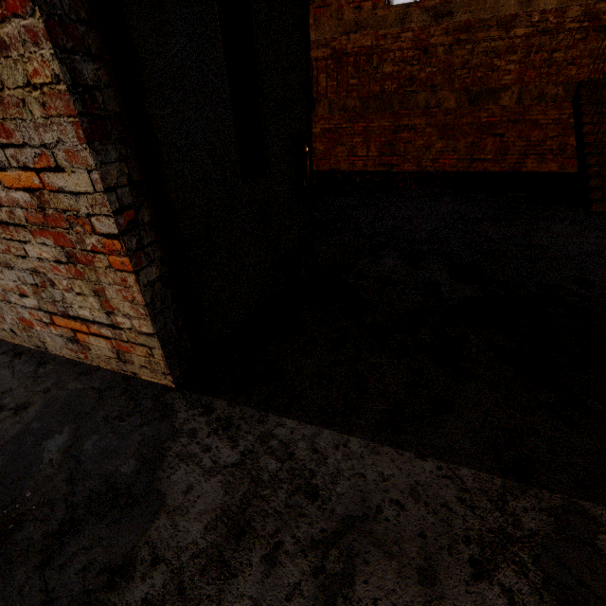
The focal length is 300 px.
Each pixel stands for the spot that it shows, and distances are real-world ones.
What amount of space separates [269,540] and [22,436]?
1.47 meters

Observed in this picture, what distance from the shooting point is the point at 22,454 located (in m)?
1.53

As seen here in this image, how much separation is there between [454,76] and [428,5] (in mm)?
1599

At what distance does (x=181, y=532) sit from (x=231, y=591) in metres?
0.30

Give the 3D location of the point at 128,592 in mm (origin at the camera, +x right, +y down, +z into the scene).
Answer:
(-613, 1015, 1063)

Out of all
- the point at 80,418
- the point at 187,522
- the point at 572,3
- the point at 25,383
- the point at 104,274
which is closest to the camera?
the point at 187,522

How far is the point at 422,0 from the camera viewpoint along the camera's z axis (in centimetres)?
707

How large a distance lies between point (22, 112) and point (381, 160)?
29.8 feet

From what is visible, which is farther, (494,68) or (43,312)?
(494,68)

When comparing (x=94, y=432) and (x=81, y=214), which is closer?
(x=81, y=214)

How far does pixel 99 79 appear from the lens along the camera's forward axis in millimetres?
1204

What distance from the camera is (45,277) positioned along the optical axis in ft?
5.78

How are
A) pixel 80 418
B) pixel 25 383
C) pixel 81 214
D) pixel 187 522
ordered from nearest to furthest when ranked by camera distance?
1. pixel 187 522
2. pixel 81 214
3. pixel 80 418
4. pixel 25 383

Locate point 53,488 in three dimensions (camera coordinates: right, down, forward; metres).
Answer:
(-1.14, 0.85, 1.38)

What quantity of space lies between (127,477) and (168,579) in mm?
499

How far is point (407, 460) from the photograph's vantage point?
1427mm

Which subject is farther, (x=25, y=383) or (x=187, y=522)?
(x=25, y=383)

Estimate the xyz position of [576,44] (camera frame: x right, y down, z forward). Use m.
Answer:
(5.90, -5.57, 6.54)

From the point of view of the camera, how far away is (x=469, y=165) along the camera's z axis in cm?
825

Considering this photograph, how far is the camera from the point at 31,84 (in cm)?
114

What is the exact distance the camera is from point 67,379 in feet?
6.53

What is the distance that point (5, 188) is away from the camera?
4.89ft

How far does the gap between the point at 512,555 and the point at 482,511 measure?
15 cm
